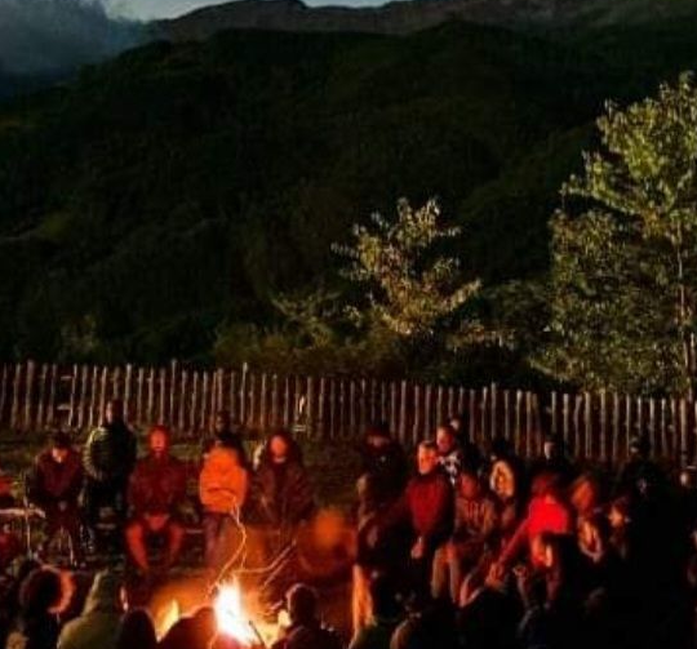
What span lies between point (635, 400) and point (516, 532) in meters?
9.80

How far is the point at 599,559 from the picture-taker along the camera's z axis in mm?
9218

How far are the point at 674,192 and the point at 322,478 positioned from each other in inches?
297

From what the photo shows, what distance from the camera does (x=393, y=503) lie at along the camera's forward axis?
432 inches

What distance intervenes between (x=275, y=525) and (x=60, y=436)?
8.48 feet

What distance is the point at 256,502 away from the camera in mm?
12797

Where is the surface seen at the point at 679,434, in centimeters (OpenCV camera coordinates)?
(469, 156, 1906)

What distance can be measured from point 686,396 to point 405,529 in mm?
12042

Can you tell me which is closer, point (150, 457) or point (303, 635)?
point (303, 635)

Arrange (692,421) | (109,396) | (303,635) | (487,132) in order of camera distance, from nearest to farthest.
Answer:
(303,635) → (692,421) → (109,396) → (487,132)

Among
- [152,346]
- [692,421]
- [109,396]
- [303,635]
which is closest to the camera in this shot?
[303,635]

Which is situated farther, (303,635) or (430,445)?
(430,445)

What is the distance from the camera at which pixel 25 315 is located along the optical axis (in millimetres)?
67015

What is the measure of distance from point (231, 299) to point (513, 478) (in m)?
55.1

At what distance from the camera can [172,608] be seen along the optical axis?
405 inches

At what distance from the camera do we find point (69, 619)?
8.03 m

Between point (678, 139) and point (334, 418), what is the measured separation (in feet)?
23.7

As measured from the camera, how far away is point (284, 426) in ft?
72.9

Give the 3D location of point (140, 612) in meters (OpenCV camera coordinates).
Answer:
(-1.00, 1.38, 6.29)

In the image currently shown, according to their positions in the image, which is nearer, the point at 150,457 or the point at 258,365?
the point at 150,457

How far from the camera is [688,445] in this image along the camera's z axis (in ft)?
62.2

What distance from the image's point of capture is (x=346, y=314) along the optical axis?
2668 cm

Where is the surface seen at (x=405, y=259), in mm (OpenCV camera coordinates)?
(1124, -1270, 26106)
